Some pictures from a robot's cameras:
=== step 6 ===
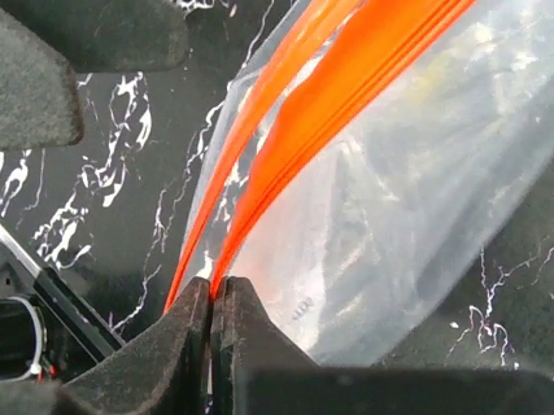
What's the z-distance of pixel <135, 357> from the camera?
About 91 mm.
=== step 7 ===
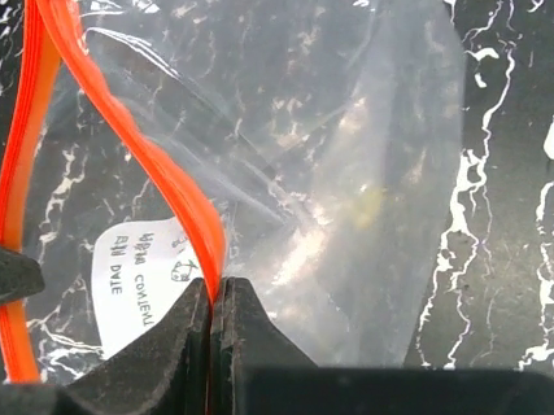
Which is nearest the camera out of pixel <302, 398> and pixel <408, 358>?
Pixel <302, 398>, by the look of it.
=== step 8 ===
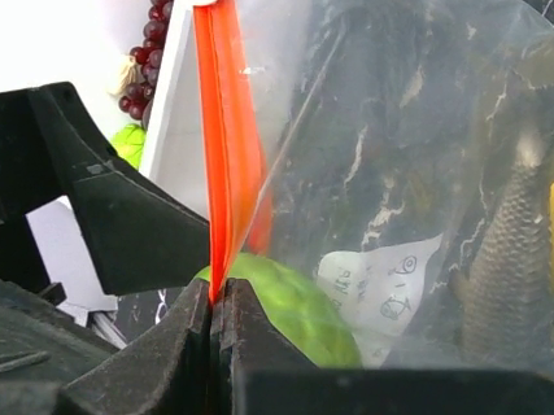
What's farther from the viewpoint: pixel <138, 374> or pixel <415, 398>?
Pixel <138, 374> is further.
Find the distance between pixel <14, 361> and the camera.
I'd estimate 148 mm.
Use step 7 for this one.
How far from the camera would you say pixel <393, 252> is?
I'd estimate 400 mm.
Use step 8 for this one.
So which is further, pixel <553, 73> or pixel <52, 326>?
Pixel <553, 73> sits farther back.
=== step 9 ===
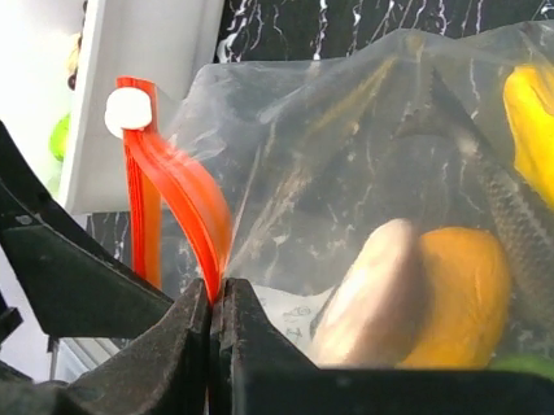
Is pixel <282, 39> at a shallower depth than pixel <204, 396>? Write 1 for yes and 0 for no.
0
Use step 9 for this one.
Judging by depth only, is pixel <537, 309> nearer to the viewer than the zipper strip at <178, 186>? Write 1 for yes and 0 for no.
0
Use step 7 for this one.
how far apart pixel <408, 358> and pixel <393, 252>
Around 73 mm.
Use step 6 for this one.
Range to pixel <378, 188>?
Roughly 300 mm.
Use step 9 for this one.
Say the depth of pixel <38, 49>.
Depth: 687 mm.
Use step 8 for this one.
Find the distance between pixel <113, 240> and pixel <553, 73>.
About 267 mm apart.
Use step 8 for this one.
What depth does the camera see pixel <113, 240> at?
Looks like 247 mm.
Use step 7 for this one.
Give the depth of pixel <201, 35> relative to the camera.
438 mm or so.
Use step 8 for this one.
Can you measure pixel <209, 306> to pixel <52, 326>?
Straight line: 47 mm.
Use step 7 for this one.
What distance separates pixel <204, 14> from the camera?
Estimated at 440 mm.
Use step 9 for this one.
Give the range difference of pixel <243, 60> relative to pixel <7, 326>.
It's 282 mm farther away.
